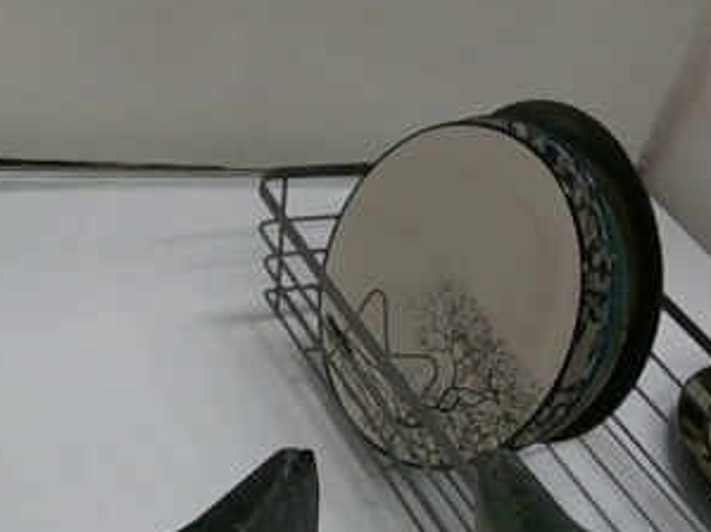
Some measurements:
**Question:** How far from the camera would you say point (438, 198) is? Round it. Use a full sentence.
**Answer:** Looking through the camera, point (438, 198) is about 57 cm away.

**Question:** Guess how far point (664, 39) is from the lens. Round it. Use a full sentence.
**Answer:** From the look of it, point (664, 39) is 98 cm from the camera.

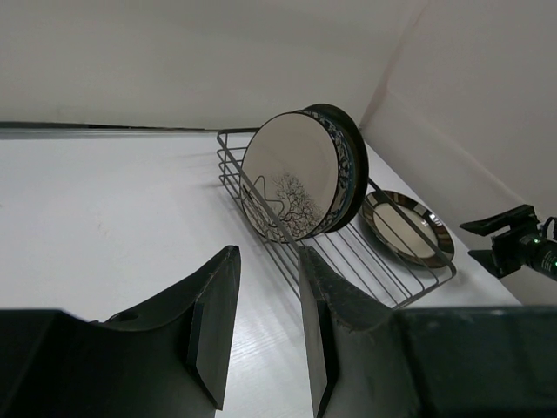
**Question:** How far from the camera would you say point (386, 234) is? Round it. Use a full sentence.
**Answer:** Looking through the camera, point (386, 234) is about 71 cm away.

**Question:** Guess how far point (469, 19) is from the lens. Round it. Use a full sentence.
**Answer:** From the look of it, point (469, 19) is 76 cm from the camera.

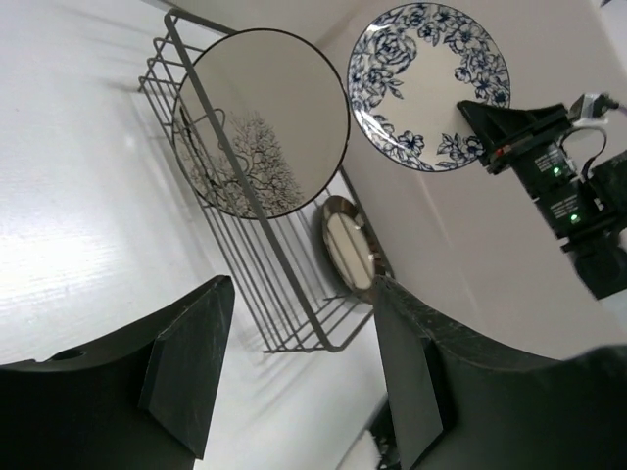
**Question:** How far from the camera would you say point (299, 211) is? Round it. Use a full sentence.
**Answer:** Looking through the camera, point (299, 211) is about 66 cm away.

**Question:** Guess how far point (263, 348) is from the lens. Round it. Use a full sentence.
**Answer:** From the look of it, point (263, 348) is 47 cm from the camera.

